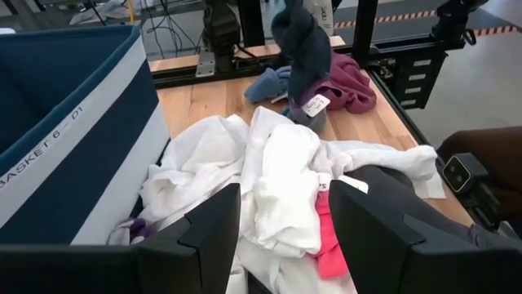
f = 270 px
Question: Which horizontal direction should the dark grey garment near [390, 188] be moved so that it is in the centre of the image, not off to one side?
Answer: Left

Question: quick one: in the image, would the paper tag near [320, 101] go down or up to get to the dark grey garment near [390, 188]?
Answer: Down

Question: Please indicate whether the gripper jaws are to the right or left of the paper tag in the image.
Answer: Left

